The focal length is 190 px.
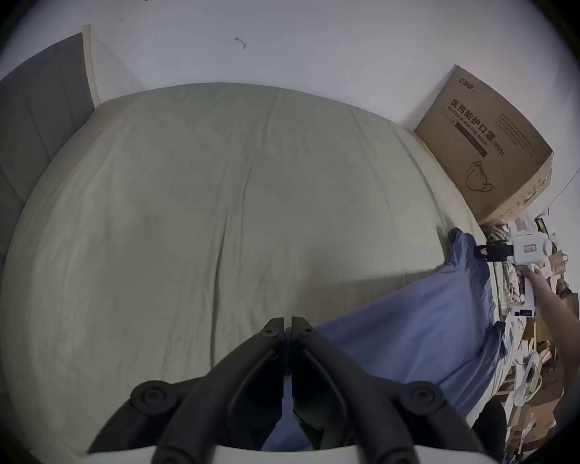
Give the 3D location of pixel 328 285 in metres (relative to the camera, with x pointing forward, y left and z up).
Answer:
(0.227, -0.048, -0.067)

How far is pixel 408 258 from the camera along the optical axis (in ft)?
0.946

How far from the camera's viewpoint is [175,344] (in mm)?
148

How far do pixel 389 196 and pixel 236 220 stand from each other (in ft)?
1.025

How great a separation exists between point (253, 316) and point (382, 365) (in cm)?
17.5

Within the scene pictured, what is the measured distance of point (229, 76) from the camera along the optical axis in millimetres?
508

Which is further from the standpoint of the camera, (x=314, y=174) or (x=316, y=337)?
(x=314, y=174)

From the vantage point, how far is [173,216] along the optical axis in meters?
0.222

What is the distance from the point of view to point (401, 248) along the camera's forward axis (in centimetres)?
29.6

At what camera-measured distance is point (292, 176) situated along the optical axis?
1.026 ft

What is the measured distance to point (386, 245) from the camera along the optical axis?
0.289m

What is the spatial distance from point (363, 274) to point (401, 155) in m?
0.485

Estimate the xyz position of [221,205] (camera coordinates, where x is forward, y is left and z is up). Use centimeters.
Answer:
(24.8, 9.4, 3.7)

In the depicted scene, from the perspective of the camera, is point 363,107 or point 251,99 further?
point 363,107

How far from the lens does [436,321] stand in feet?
0.755

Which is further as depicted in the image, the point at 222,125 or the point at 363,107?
the point at 363,107

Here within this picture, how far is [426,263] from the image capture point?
0.297 metres

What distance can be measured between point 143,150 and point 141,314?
30.0 cm

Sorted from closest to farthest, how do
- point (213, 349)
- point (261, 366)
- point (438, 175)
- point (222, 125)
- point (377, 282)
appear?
point (261, 366) → point (213, 349) → point (377, 282) → point (222, 125) → point (438, 175)

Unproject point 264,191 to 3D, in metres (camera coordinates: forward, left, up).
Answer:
(0.279, 0.039, 0.061)

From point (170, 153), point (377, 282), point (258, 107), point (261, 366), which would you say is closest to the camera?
point (261, 366)

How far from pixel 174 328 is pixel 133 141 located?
382 mm

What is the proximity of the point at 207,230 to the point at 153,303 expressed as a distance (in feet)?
0.363
